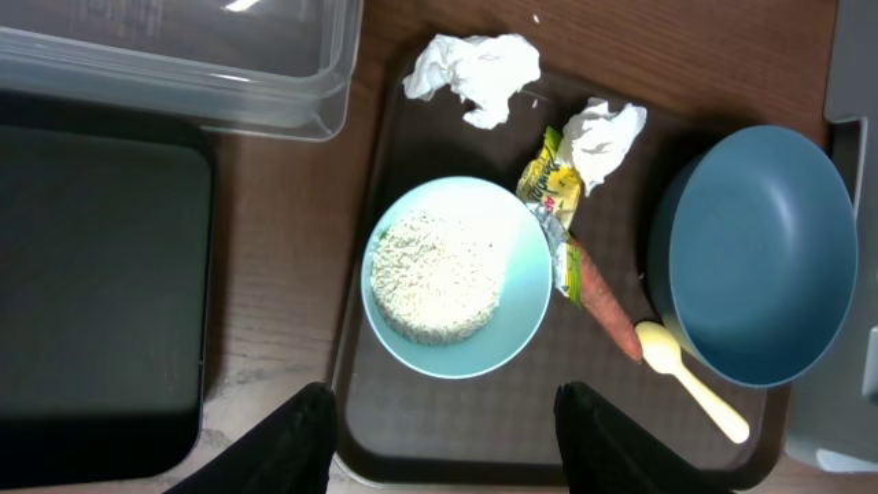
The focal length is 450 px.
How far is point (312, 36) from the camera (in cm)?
28.0
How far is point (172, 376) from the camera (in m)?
0.260
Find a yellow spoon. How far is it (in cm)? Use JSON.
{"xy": [660, 343], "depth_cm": 35.2}
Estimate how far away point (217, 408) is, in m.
0.270
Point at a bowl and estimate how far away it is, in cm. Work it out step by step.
Pixel: (468, 198)
Endpoints: (456, 177), (456, 378)
Size in the image = 378 − 177 = 201 px
Physical size ≈ 12.0 cm
Depth = focal length × physical size ÷ size in the image = 450 × 12.0 ÷ 201 = 26.9 cm
